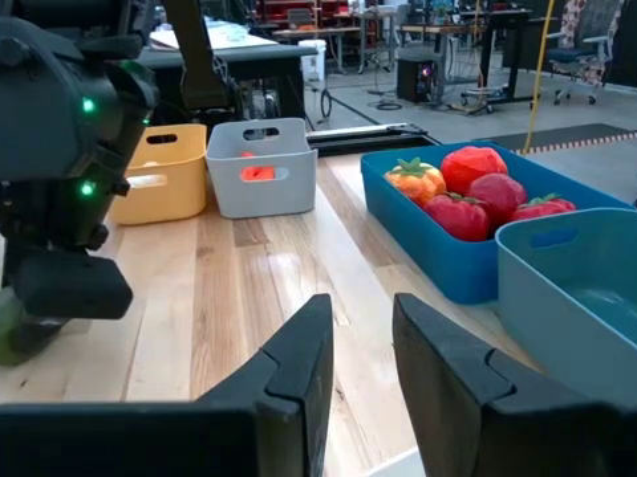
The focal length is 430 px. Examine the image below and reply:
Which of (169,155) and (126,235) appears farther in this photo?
(169,155)

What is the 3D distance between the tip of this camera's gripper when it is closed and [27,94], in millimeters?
206

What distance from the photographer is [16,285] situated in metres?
0.266

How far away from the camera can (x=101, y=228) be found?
0.326 m

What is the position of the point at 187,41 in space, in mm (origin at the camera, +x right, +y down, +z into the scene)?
(-182, -275, 603)

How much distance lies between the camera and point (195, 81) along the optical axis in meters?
0.649

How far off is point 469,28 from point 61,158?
553.1cm

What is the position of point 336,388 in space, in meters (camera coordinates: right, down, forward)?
(0.012, 0.105, 0.298)

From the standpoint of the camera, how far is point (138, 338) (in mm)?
354

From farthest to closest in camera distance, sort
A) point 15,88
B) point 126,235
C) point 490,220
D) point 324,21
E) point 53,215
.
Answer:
1. point 324,21
2. point 126,235
3. point 490,220
4. point 53,215
5. point 15,88

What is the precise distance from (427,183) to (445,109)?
16.476 ft

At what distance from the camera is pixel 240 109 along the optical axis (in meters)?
0.741

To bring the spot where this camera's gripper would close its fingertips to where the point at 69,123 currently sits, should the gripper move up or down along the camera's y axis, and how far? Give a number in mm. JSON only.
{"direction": "up", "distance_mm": 77}

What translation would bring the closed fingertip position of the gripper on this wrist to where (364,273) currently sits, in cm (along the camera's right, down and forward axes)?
(3.4, 1.5, 31.9)

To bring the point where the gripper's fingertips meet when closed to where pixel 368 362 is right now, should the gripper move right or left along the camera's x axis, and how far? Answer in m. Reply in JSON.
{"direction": "right", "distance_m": 0.025}

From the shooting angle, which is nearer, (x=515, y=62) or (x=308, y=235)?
(x=308, y=235)

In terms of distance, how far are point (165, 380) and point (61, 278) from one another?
0.104 metres

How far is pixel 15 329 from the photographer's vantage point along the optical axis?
316 mm

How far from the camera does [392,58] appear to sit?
604.7 centimetres

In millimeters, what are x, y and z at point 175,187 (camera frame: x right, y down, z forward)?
(-174, -62, 527)

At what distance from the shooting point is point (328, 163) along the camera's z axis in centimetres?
73.5

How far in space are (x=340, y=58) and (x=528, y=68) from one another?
94.45 inches

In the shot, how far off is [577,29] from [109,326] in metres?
6.999

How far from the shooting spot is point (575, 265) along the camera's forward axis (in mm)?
363

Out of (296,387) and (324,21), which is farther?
(324,21)

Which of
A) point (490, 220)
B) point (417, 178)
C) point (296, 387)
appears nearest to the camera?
point (296, 387)
